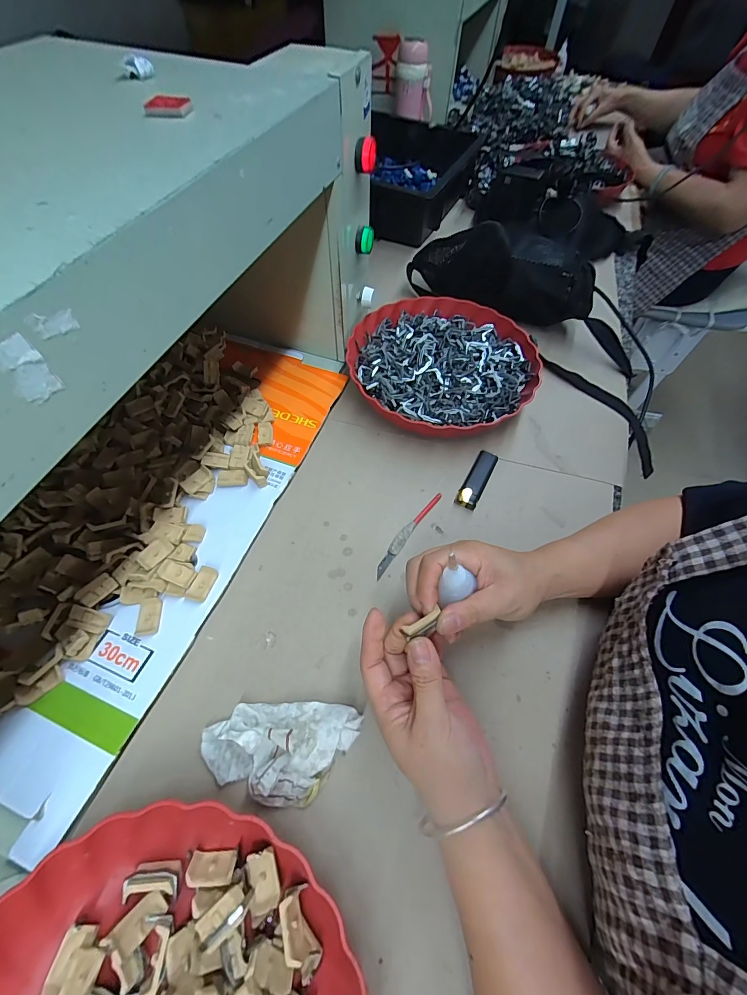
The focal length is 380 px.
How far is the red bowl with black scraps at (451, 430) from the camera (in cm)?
50.6
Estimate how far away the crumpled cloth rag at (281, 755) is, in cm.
29.2
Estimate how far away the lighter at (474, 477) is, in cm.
43.7
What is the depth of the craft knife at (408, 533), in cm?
40.3
